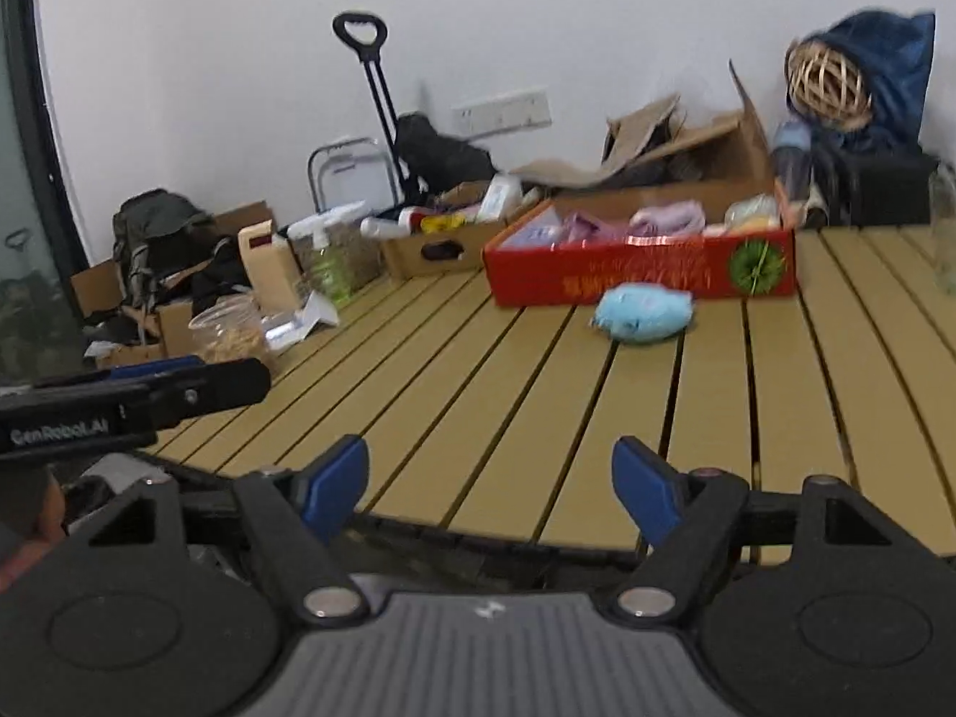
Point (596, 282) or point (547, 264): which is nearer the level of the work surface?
point (596, 282)
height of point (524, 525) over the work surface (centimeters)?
0.0 centimetres
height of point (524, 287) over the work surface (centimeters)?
2.7 centimetres
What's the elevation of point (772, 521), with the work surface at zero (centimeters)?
14.3 centimetres
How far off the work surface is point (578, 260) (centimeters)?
5.3 centimetres
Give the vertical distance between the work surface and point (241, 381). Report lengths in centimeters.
15.1 centimetres
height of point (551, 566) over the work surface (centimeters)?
0.0 centimetres
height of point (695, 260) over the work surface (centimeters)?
4.5 centimetres
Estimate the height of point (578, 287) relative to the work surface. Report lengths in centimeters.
2.3 centimetres
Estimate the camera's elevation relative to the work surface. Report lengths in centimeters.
21.7 centimetres
